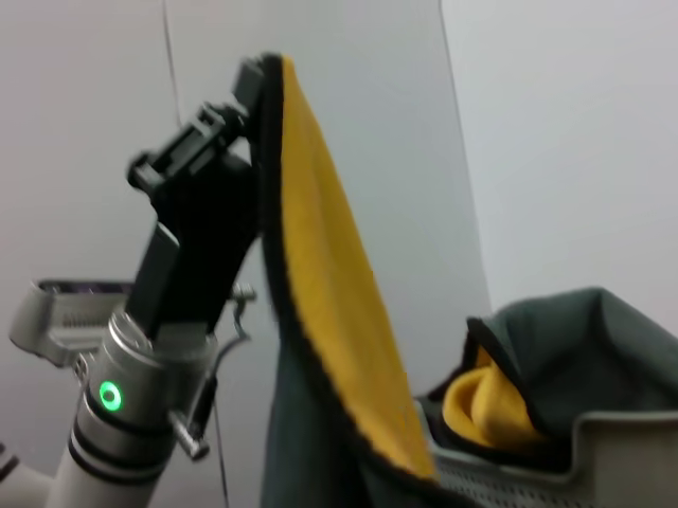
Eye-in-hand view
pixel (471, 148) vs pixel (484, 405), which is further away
pixel (471, 148)

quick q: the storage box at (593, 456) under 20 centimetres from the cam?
no

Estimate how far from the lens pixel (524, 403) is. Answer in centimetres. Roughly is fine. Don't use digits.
thirty-six centimetres

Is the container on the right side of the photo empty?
No, it is not empty.

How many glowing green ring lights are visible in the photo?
There is one glowing green ring light.

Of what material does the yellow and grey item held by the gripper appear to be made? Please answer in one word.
Fabric

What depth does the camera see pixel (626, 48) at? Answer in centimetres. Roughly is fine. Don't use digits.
sixty-seven centimetres

